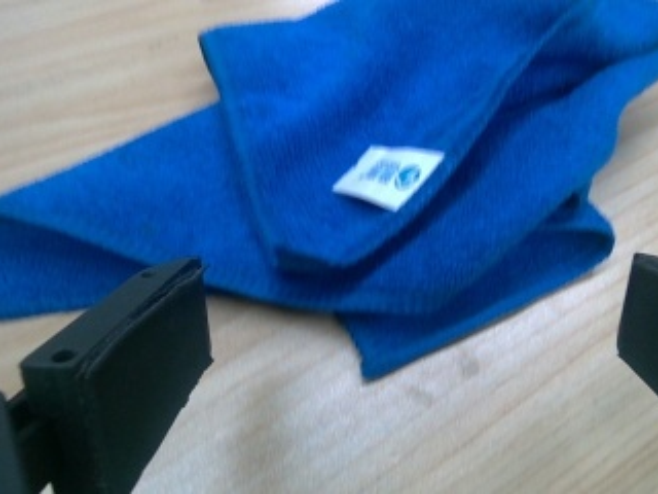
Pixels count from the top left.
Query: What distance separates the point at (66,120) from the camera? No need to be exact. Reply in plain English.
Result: Roughly 19cm.
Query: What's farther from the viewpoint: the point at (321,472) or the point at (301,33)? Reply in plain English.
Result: The point at (301,33), it's more distant.
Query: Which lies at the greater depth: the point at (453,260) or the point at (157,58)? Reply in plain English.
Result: The point at (157,58) sits farther back.
